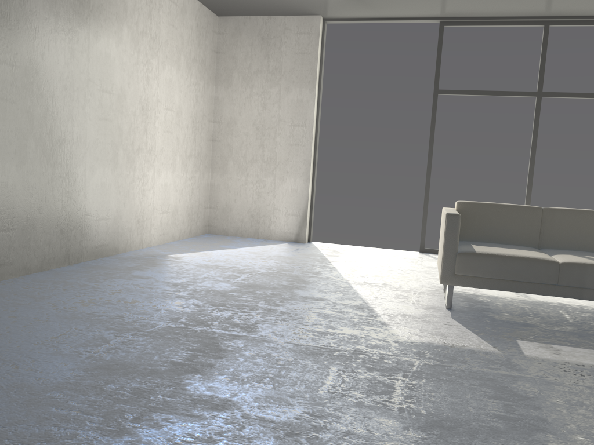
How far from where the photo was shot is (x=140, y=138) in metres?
4.51

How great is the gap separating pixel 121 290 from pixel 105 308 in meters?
0.41

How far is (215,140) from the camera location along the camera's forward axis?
19.6 ft

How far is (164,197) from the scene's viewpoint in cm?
502

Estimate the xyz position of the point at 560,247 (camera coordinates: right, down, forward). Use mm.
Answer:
(1801, 173, 3521)

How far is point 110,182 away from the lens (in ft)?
13.6

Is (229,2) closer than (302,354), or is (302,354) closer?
(302,354)

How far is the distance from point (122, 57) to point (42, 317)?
2.46 metres

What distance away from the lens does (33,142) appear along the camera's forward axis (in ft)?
10.8

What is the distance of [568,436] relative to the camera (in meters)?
1.62

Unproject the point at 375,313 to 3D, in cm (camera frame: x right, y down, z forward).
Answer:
(45, 52, 296)

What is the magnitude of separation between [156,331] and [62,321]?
46 centimetres

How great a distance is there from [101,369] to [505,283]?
2.29m

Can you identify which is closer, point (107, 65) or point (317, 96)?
point (107, 65)

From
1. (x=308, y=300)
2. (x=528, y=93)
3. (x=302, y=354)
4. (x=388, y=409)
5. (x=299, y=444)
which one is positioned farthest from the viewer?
(x=528, y=93)

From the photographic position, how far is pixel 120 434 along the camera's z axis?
1453mm

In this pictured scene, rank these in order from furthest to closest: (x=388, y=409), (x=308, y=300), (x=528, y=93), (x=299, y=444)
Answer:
(x=528, y=93) > (x=308, y=300) > (x=388, y=409) > (x=299, y=444)

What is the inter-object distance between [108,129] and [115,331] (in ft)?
7.23

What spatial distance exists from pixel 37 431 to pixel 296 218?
4470 millimetres

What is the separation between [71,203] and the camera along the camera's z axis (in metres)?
3.70

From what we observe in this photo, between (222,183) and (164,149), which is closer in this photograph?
(164,149)

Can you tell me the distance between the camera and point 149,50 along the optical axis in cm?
453

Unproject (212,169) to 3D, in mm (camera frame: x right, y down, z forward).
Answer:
(-987, -620, 6013)
